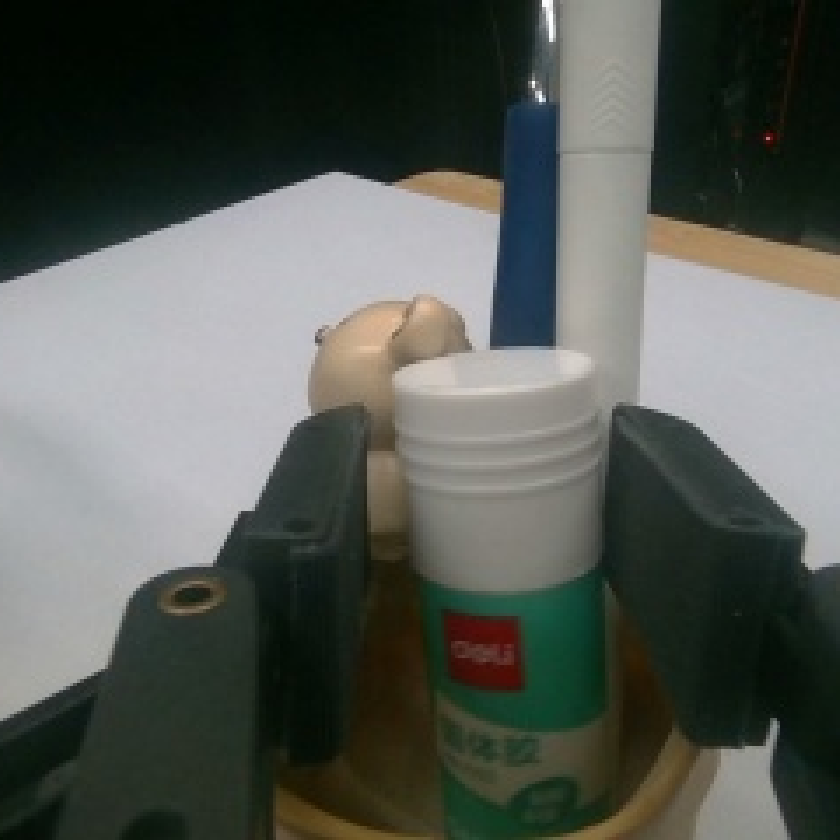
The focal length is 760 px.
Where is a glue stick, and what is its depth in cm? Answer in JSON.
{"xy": [498, 579], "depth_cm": 8.4}
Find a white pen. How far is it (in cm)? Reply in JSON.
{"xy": [610, 180], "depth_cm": 10.1}
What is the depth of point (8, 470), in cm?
26.4
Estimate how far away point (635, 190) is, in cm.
10.2
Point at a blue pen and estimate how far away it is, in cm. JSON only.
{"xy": [526, 218], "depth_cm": 11.1}
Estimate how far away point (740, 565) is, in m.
0.064
